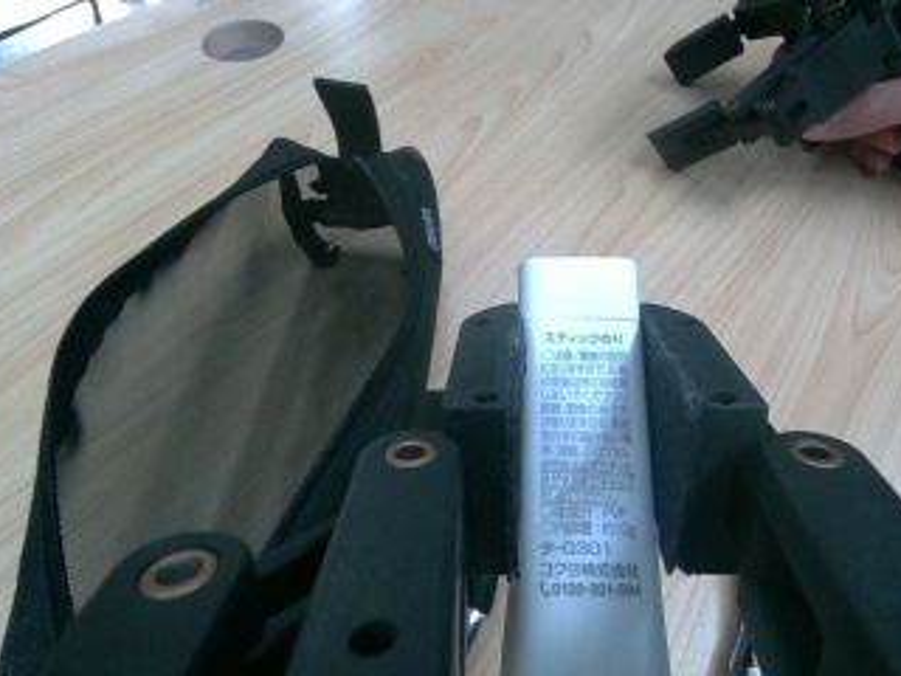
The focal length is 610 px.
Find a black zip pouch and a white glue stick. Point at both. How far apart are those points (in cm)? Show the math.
Black zip pouch: pixel (240, 361), depth: about 24.4 cm
White glue stick: pixel (584, 629), depth: about 8.1 cm
Difference across the image: about 12.4 cm
Depth difference = 24.4 - 8.1 = 16.3 cm
Distance = sqrt(difference across the image^2 + depth difference^2) = sqrt(12.4^2 + 16.3^2) = 20.5 cm
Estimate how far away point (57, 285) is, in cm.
26.3
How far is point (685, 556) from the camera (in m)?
0.082
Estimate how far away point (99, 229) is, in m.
0.284
